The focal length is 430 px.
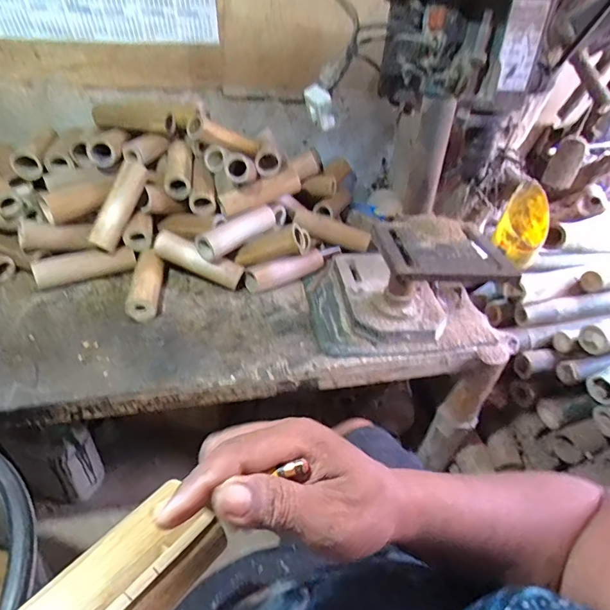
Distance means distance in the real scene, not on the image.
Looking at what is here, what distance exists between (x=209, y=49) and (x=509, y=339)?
0.913m

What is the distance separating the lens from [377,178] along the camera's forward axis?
4.172 ft

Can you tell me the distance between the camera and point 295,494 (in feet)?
0.681

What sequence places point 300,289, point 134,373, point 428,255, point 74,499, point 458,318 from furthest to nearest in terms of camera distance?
point 74,499
point 300,289
point 458,318
point 134,373
point 428,255

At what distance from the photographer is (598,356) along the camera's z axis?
887 millimetres

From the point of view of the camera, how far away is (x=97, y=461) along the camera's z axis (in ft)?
3.366

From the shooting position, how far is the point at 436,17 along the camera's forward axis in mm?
505

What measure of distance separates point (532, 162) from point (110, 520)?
5.495 ft

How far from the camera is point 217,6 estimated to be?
2.986 feet

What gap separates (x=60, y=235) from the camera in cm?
83.9

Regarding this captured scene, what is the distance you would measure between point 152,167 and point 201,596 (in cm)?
87.7

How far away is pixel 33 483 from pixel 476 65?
3.934 feet

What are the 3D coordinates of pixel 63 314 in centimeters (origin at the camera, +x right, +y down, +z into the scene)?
(-44.2, 1.7, 78.0)

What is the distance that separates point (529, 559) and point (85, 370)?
2.099ft

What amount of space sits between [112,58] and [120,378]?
0.766 meters

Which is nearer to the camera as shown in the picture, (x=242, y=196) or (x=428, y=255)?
(x=428, y=255)

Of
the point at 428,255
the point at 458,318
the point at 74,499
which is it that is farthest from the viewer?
the point at 74,499

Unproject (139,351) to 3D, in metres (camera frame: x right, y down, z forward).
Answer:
(-0.279, 0.079, 0.721)

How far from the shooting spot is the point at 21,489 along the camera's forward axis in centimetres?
52.6

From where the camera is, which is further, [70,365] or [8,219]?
[8,219]

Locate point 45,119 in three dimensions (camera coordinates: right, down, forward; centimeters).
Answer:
(-60.9, -43.5, 100.4)

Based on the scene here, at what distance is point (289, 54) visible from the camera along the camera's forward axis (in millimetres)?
1001
